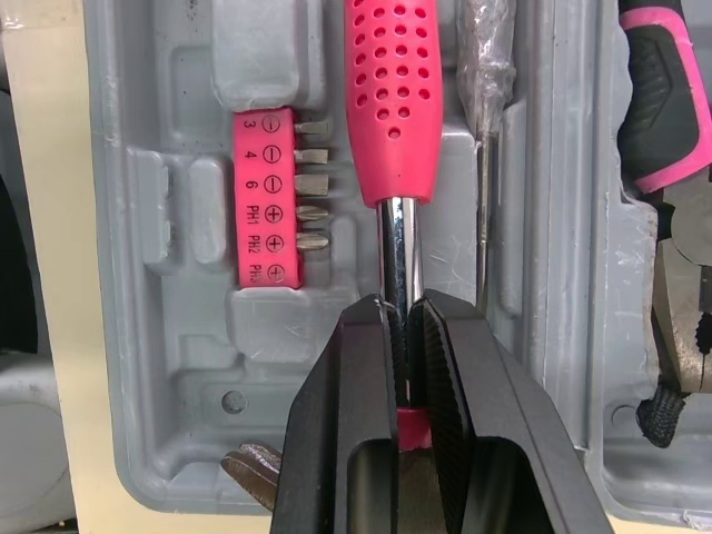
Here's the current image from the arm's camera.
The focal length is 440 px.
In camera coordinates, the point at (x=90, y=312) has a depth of 13.0 centimetres.
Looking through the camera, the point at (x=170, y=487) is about 12.0 centimetres away.
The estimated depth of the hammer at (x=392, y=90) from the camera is 9.5 centimetres.
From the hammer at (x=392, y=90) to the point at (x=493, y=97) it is 3.1 centimetres.
